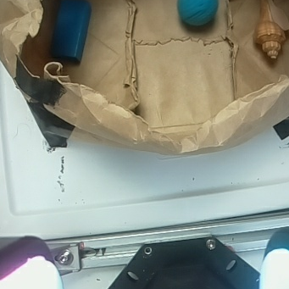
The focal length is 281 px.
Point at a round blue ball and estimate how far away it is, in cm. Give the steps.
Position in the image: (197, 4)
Opposite edges: (177, 5), (218, 5)
Size in the image = 218 − 177 = 41 px
Actual size ≈ 4.1 cm
Distance from the camera = focal length × actual size ÷ size in the image = 281 × 4.1 ÷ 41 = 28.1 cm
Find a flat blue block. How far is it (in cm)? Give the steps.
Position in the image: (70, 27)
Opposite edges: (55, 26), (86, 32)
Size in the image = √((86 − 55)² + (32 − 26)²) = 32 px
Actual size ≈ 3.4 cm
Distance from the camera = focal length × actual size ÷ size in the image = 281 × 3.4 ÷ 32 = 29.9 cm
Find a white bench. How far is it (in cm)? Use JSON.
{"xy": [171, 186], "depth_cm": 28.7}
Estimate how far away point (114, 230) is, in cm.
28.7
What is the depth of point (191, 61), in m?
0.297
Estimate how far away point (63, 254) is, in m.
0.281
